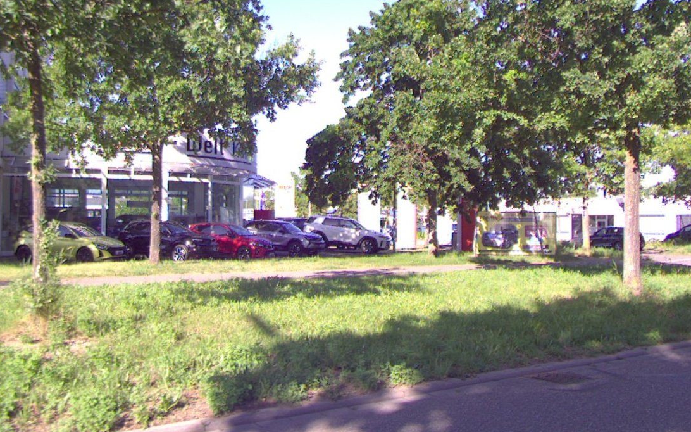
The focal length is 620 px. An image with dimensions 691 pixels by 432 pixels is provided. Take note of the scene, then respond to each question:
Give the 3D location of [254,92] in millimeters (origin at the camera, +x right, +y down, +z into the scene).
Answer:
(-2509, -3239, 16798)

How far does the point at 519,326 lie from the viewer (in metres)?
8.53

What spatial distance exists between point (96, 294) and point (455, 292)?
6666mm

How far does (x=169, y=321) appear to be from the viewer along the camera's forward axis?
24.3 feet

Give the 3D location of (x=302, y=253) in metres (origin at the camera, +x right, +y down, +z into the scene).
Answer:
(-1.77, 1.43, 24.82)

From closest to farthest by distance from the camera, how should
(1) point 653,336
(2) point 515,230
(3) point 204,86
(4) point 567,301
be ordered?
(1) point 653,336 → (4) point 567,301 → (3) point 204,86 → (2) point 515,230

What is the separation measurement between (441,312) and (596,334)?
7.26 ft

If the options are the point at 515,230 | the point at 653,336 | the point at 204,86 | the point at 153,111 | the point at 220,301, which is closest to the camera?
the point at 653,336

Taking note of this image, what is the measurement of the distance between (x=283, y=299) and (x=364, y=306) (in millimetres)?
1421

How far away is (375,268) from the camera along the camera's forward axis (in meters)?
18.6

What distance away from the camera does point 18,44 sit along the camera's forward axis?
642 cm

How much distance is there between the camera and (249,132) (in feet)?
57.5

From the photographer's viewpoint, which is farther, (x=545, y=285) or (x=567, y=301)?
(x=545, y=285)

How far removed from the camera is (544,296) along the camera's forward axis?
41.5 ft

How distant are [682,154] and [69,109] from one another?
32.9 m

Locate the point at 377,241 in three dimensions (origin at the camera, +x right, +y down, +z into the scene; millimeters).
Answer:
(1557, 1235, 31883)

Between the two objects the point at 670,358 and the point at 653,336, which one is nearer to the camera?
the point at 670,358

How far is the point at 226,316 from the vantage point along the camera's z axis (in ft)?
29.5

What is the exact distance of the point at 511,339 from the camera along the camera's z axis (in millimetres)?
7706

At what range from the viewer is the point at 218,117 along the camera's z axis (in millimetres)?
18154

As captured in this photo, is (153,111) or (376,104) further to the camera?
(376,104)

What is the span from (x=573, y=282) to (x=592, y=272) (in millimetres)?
2125

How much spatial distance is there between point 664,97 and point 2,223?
76.8ft
